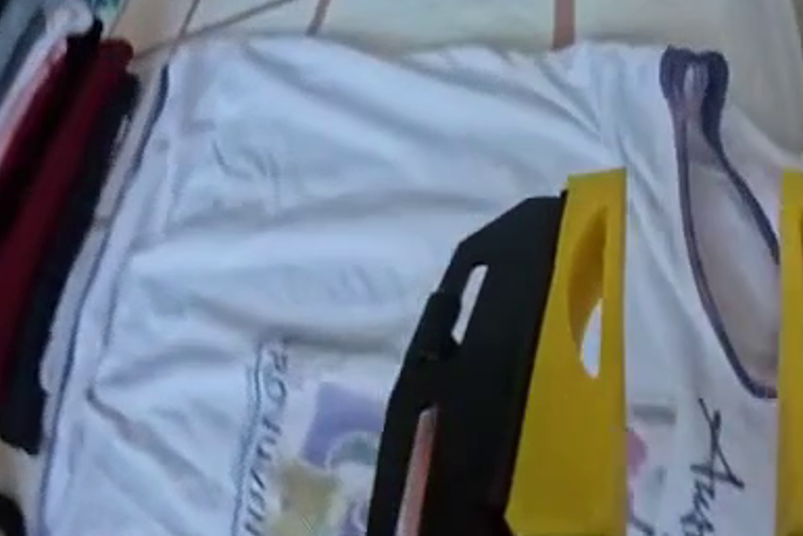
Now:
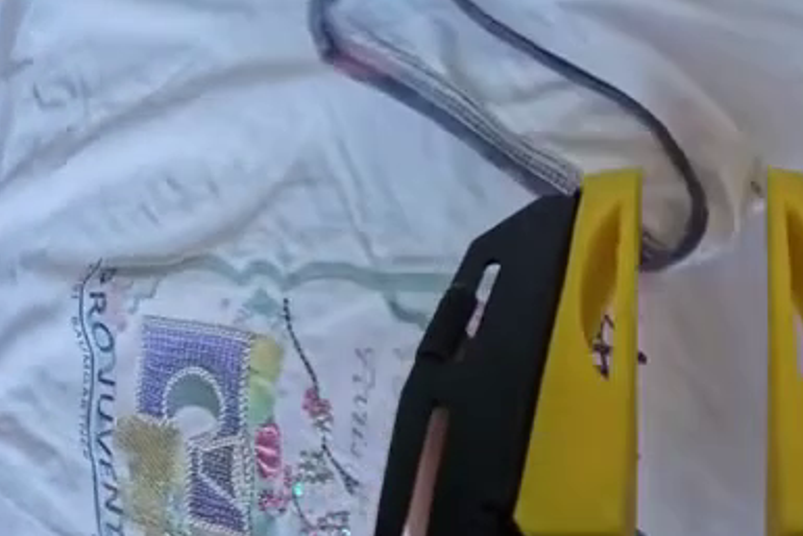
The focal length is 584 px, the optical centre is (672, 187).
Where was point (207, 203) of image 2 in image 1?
[393, 302]
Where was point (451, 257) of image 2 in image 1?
hidden
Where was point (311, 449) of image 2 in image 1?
hidden
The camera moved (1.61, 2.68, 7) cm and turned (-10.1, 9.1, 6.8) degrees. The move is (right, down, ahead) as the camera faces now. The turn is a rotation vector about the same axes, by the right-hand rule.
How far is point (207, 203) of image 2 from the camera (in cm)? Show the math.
In image 1: (393, 302)
Lens distortion: too large to triangulate
Depth by eye ≈ 22.7 cm
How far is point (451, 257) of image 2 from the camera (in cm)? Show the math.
In image 1: hidden, so can't triangulate
Depth by eye ≈ 22.1 cm
